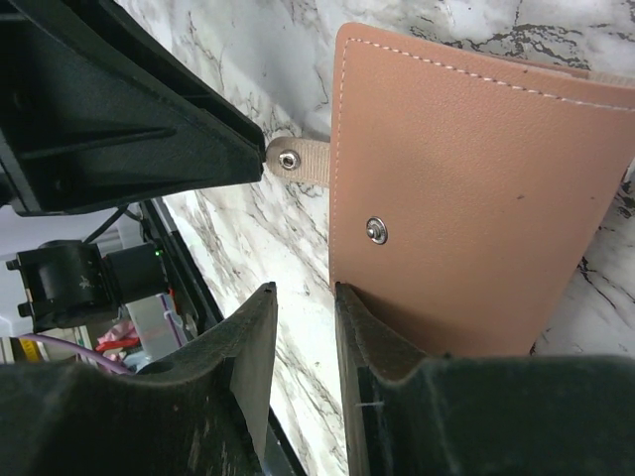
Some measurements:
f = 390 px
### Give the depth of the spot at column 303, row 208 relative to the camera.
From where the picture was taken, the spot at column 303, row 208 is about 20.7 centimetres away.

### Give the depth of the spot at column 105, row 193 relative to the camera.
From where the picture was taken, the spot at column 105, row 193 is about 14.4 centimetres away.

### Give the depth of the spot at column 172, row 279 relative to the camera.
From where the picture was taken, the spot at column 172, row 279 is about 45.4 centimetres away.

